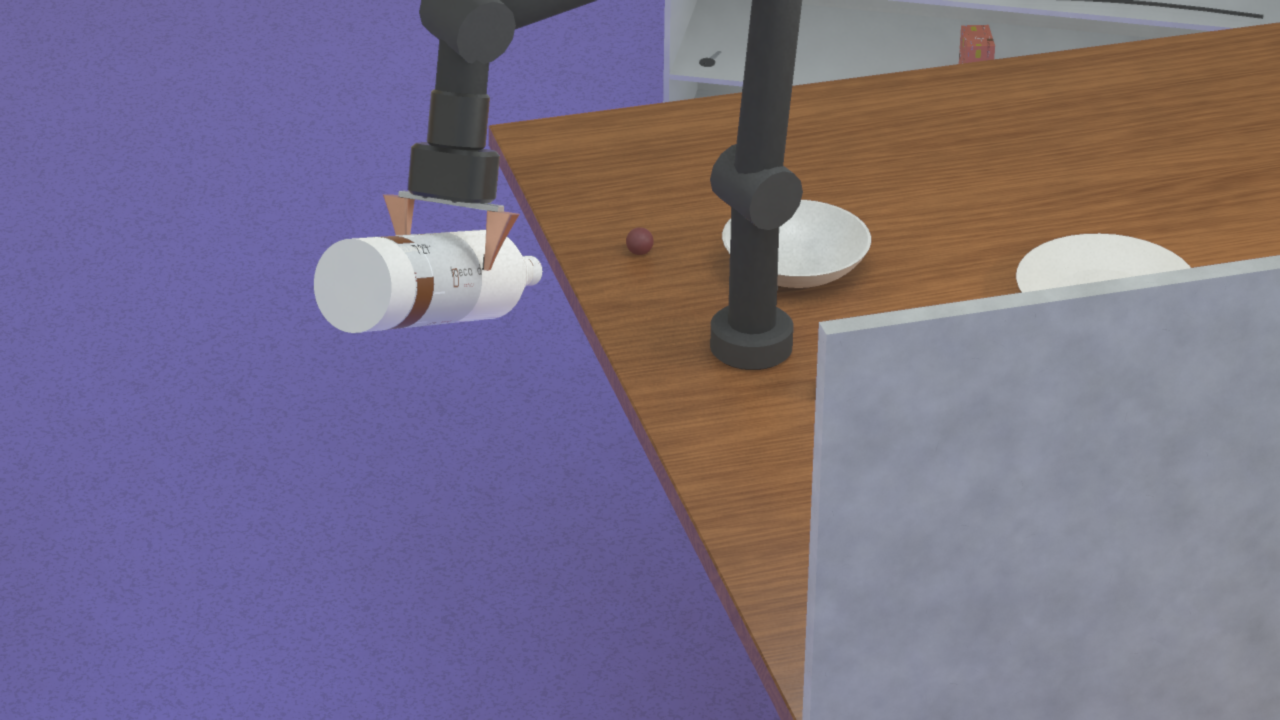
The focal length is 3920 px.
Tell me the distance from the viewpoint to the ball at pixel (639, 241).
[A] 27.6 ft
[B] 13.8 ft
[C] 6.9 ft
[D] 55.1 ft

[B] 13.8 ft

Who is nearer to the camera, the spot at pixel (656, 489) or the spot at pixel (479, 198)?
[A] the spot at pixel (656, 489)
[B] the spot at pixel (479, 198)

[B] the spot at pixel (479, 198)

Tell me if the bottle at pixel (419, 281) is nearer to the camera than 5 ft.
[A] No
[B] Yes

[A] No

Distance of the spot at pixel (833, 257) from the lens?
[A] 13.9 ft
[B] 27.4 ft

[A] 13.9 ft

